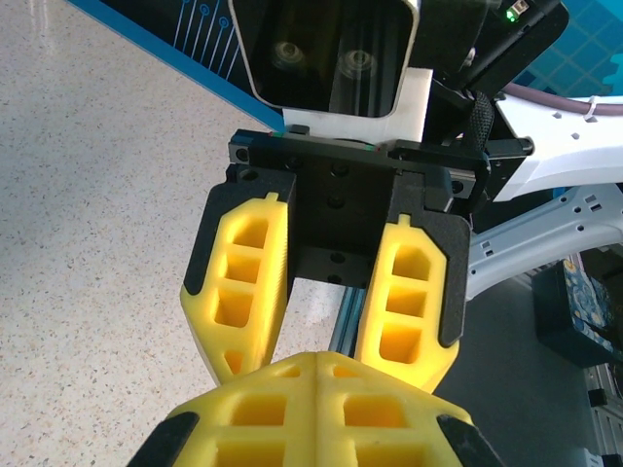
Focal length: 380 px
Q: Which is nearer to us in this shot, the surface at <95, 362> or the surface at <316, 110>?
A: The surface at <316, 110>.
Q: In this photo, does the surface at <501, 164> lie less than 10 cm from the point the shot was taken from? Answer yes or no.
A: No.
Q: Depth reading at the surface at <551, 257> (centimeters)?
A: 38.5 cm.
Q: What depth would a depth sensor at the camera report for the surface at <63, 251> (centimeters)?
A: 42.0 cm.
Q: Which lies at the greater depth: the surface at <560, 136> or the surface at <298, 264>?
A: The surface at <560, 136>.
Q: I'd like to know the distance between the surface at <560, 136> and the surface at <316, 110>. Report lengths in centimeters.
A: 20.5 cm.
